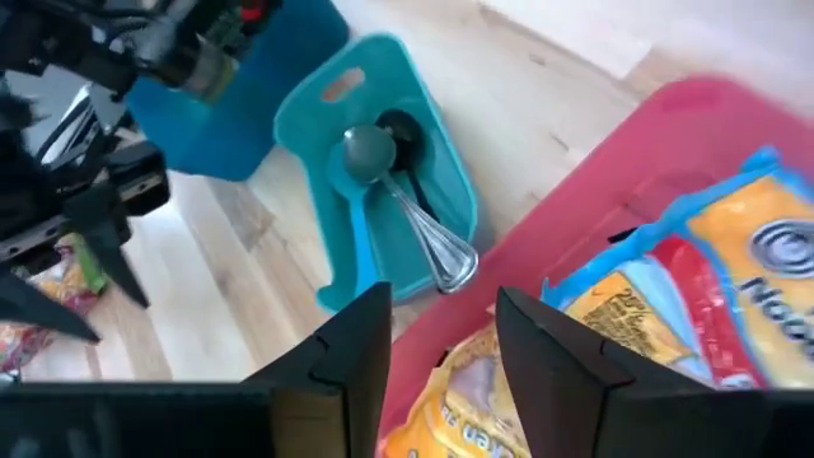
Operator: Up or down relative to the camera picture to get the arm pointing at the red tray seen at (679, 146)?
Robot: Up.
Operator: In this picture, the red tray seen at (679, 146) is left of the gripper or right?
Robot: Right.
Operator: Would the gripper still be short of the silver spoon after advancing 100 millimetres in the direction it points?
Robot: Nope.
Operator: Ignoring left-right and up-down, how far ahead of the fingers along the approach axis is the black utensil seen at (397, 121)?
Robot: About 197 millimetres.
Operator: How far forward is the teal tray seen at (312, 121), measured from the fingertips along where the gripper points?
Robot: About 199 millimetres.
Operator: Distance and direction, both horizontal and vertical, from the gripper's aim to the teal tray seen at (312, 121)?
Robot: 77 millimetres left, 26 millimetres up.
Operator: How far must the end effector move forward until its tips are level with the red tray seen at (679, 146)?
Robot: About 71 millimetres.
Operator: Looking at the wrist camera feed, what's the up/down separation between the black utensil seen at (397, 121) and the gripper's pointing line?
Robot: 26 millimetres up.
